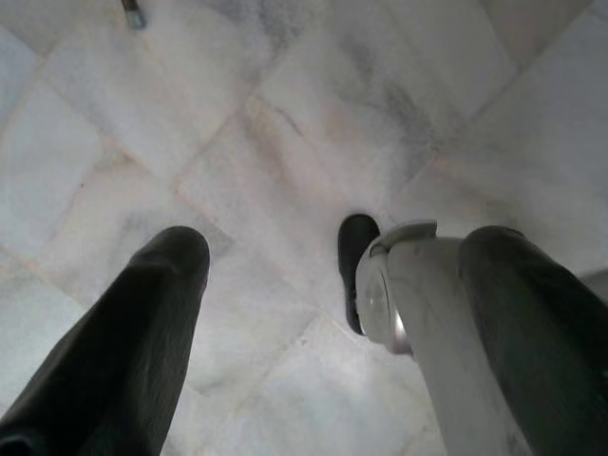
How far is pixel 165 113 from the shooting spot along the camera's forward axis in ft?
1.932

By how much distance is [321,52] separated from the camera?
0.580 m

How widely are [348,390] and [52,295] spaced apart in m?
0.504

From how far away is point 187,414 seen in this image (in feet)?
2.078

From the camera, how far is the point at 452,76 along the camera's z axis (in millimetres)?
584

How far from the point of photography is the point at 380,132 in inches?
23.32

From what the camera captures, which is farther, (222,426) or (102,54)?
(222,426)

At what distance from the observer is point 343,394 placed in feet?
2.073

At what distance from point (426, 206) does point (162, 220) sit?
41.6 cm

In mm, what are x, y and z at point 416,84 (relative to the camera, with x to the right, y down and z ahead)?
(168, -221, 585)

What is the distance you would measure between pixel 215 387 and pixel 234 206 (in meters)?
0.299

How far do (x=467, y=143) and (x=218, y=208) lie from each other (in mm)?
403

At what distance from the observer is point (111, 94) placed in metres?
0.584

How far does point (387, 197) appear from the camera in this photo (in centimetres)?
60.2

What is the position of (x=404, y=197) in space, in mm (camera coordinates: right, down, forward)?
(153, -49, 602)
